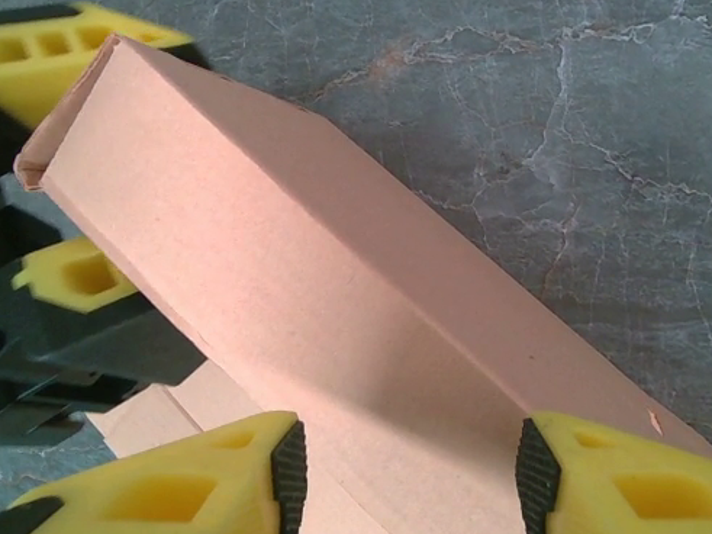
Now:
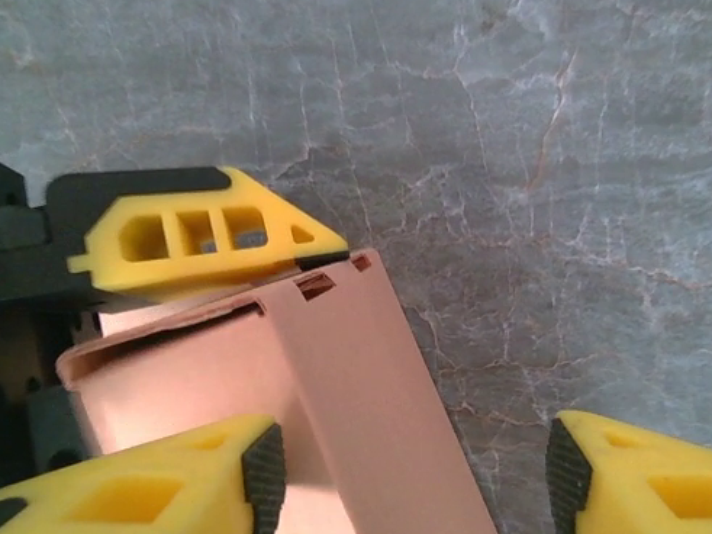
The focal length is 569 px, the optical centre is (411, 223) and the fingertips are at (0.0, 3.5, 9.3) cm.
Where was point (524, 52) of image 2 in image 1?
[534, 199]
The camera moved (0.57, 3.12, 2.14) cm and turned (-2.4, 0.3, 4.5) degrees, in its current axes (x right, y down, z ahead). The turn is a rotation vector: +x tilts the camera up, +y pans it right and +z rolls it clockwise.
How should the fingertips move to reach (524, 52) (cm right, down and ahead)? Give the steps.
In image 1: (534, 199)
Lens distortion: small
Corrected for the turn = (534, 199) rotated by (2.4, -0.3, -4.5) degrees = (528, 166)
Shift in y = 166 - 52 = 114 px
Pixels from centre = 166 - 223 = -57 px
Depth = (focal length * move down - pixels from centre * move ahead) / shift = (569 * 3.12 - (-57) * 2.14) / 114 = (1775.28 - (-121.98)) / 114 = 1897.26 / 114 = 16.6 cm
Right of the camera = (x - centre x) * depth / focal length = (524 - 411) * 16.6 / 569 = 3.3 cm
Down from the camera = (y - centre y) * depth / focal length = (52 - 223) * 16.6 / 569 = -5.0 cm
Offset = (right, down, depth) - fingertips = (3.3, -5.0, 16.6) - (0.0, 3.5, 9.3) = (3.3, -8.5, 7.3) cm
Between the fingers? no
